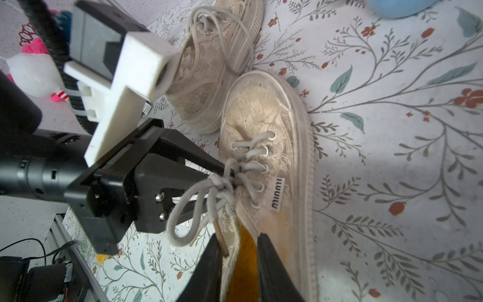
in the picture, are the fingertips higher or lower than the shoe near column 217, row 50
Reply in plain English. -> In the picture, the fingertips appear lower than the shoe near column 217, row 50.
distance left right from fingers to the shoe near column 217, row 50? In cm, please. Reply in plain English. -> For the shoe near column 217, row 50: 3.3 cm left.
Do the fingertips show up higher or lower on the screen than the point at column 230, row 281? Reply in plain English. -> The fingertips are higher in the frame.
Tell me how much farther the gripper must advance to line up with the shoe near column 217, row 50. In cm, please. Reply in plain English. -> Roughly 20.1 cm.
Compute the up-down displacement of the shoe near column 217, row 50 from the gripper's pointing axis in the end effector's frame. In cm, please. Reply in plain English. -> A correction of 9.5 cm up.
